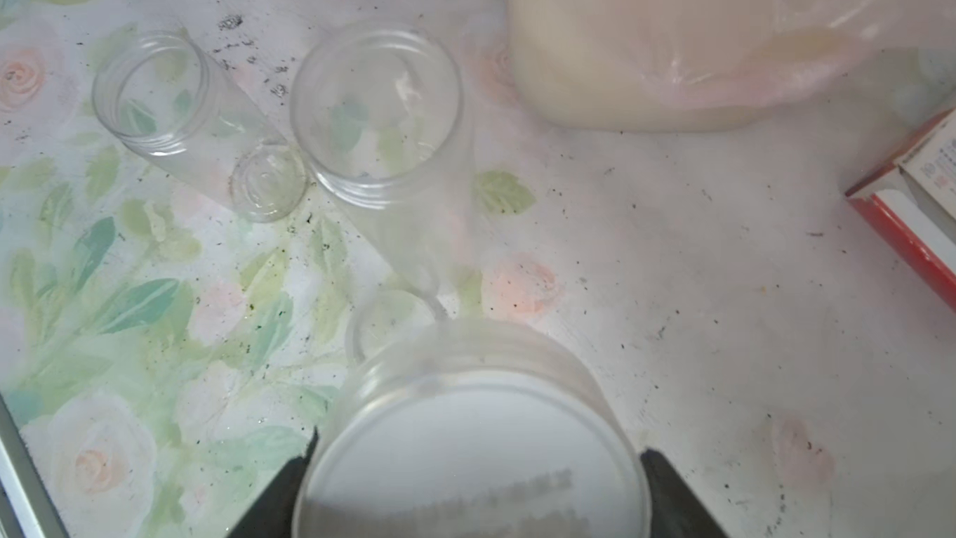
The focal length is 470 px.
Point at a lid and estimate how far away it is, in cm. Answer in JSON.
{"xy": [473, 497], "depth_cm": 7.7}
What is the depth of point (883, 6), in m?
0.129
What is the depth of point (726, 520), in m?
0.256
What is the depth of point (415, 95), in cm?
13.5
